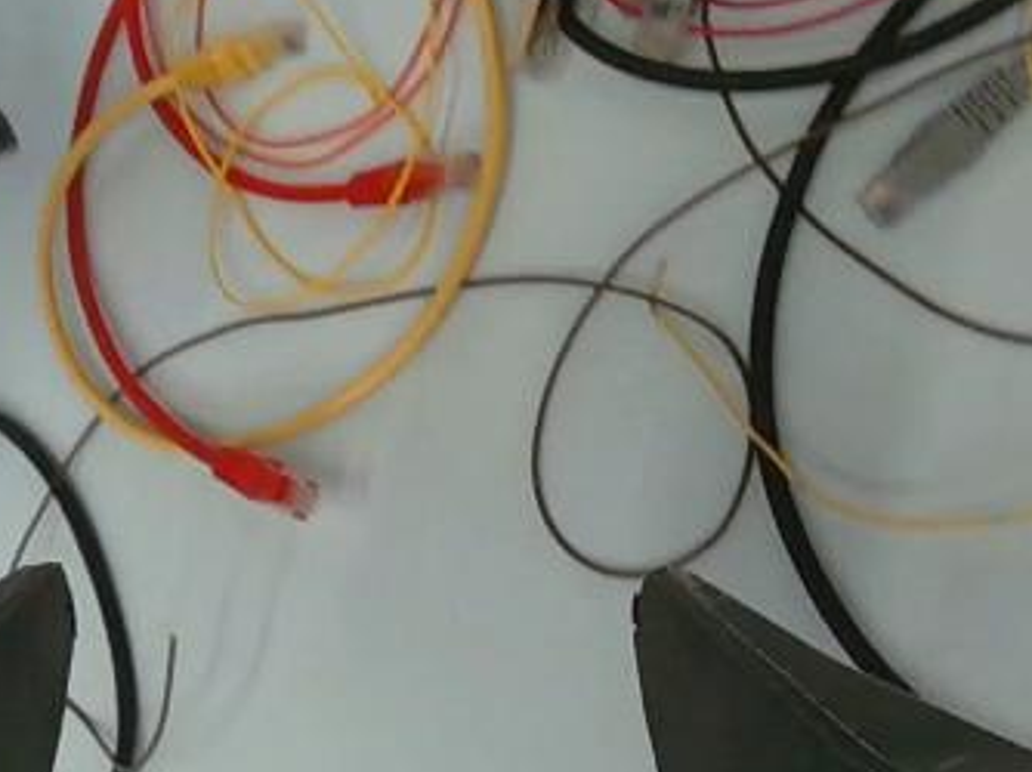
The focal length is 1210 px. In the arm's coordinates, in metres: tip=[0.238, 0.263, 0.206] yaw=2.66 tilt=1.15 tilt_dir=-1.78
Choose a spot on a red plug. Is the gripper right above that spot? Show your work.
Red plug: pixel (369, 189)
Where the gripper would land: (744, 641)
Error right in the picture ≈ -0.101 m
Error up in the picture ≈ 0.139 m
Picture right, in the arm's axes = (cos(yaw), sin(yaw)) = (cos(2.66), sin(2.66)) = (-0.886, 0.463)
Picture up, in the arm's axes = (-sin(yaw), cos(yaw)) = (-0.463, -0.886)
Move = error right * picture right + error up * picture up = -0.101 * (-0.886, 0.463) + 0.139 * (-0.463, -0.886) = (0.025, -0.170) m
Goal = tip + move = (0.238, 0.263) + (0.025, -0.170) = (0.263, 0.093) m
Distance to move = sqrt(0.025^2 + (-0.170)^2) = 0.172 m
Lined up (within 0.02 m)? 0.172 >= 0.02, so no
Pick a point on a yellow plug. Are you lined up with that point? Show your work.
Yellow plug: pixel (239, 57)
Where the gripper would land: (744, 641)
Error right in the picture ≈ -0.145 m
Error up in the picture ≈ 0.193 m
Picture right, in the arm's axes = (cos(yaw), sin(yaw)) = (cos(2.66), sin(2.66)) = (-0.886, 0.463)
Picture up, in the arm's axes = (-sin(yaw), cos(yaw)) = (-0.463, -0.886)
Move = error right * picture right + error up * picture up = -0.145 * (-0.886, 0.463) + 0.193 * (-0.463, -0.886) = (0.039, -0.238) m
Goal = tip + move = (0.238, 0.263) + (0.039, -0.238) = (0.277, 0.025) m
Distance to move = sqrt(0.039^2 + (-0.238)^2) = 0.241 m
Lined up (within 0.02 m)? 0.241 >= 0.02, so no
